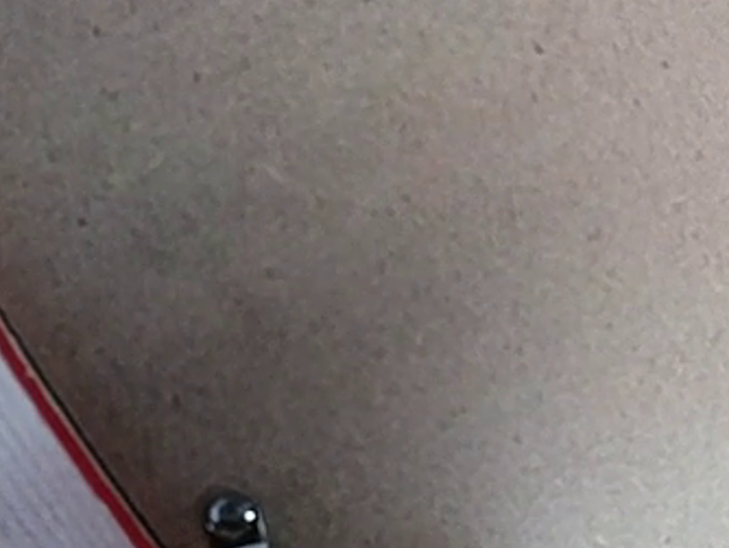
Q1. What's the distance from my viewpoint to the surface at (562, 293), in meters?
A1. Approximately 0.10 meters

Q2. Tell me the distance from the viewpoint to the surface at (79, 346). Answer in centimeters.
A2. Approximately 9 centimeters

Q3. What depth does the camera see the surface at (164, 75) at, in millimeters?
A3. Approximately 95 millimeters

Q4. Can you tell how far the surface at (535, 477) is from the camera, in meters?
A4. Approximately 0.10 meters

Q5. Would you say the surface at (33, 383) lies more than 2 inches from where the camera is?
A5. Yes

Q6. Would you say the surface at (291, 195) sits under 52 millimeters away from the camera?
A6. No

